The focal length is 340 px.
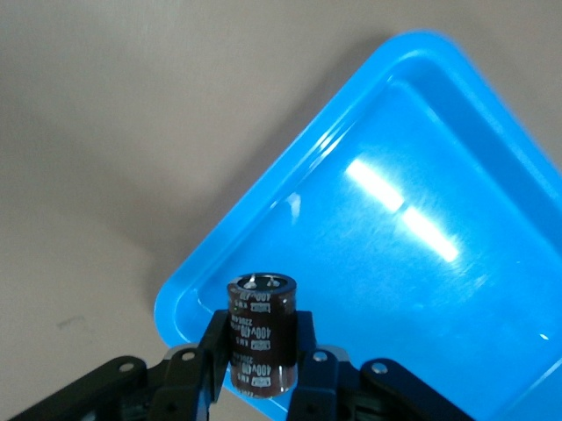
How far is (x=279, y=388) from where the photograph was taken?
13.6 cm

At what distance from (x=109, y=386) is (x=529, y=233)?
0.29 metres

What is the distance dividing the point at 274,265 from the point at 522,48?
0.751ft

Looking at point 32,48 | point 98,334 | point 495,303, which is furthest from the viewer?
point 495,303

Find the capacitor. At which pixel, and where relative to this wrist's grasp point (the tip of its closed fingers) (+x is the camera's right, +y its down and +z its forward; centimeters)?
(262,332), offset (0.2, -1.6, -3.2)

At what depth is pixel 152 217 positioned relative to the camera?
0.23 metres

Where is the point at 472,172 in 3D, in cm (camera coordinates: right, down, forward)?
(13.8, -3.1, 24.6)

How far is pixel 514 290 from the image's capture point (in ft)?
0.89

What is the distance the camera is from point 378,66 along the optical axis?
0.631 feet

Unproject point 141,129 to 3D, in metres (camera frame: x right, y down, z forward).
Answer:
(-0.092, -0.055, 0.219)

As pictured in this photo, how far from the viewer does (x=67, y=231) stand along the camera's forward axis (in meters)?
0.23

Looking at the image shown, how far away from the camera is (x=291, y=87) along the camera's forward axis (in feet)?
0.73

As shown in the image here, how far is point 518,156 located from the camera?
220 mm

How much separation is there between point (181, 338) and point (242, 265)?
6.2cm

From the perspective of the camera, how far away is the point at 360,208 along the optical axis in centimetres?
24.3

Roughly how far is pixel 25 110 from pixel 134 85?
69 millimetres

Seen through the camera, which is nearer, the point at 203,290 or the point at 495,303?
the point at 203,290
